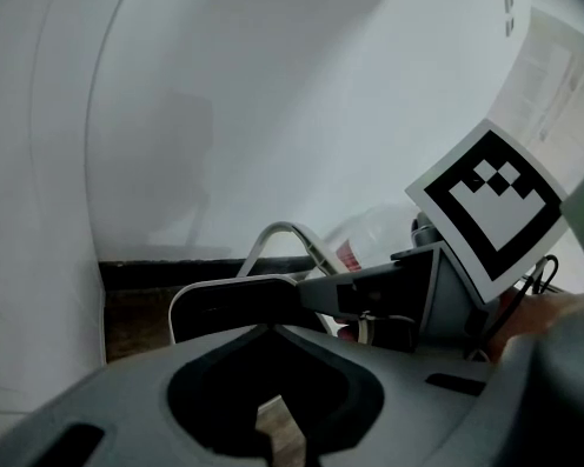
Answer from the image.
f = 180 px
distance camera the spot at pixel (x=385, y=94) 0.287 m
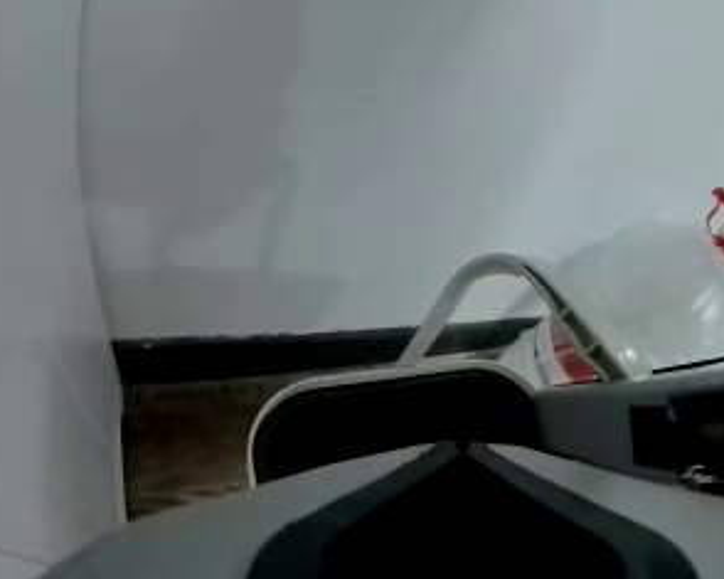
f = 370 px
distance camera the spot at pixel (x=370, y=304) 0.495 m
